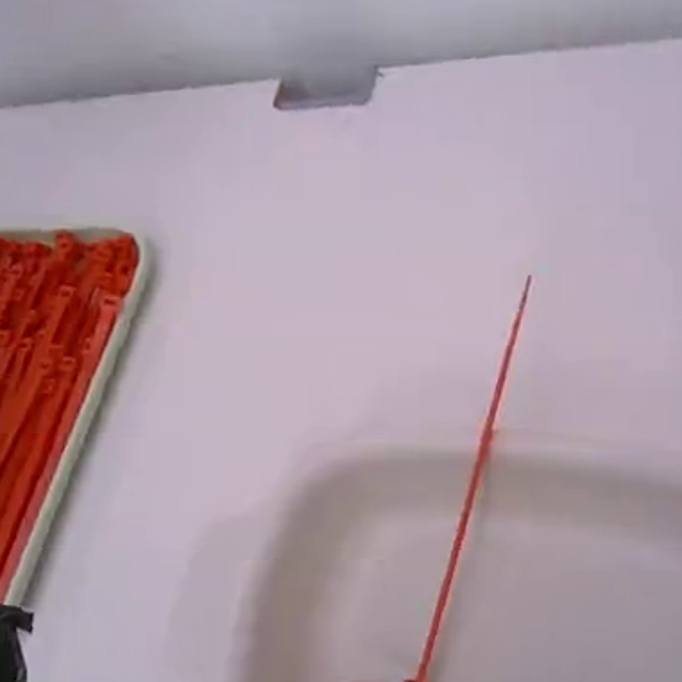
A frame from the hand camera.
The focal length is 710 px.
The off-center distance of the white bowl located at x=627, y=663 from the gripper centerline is 9.1 cm to the right.
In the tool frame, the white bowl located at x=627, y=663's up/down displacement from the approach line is 11.8 cm down.
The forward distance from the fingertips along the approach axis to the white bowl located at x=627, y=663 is 10.4 cm.
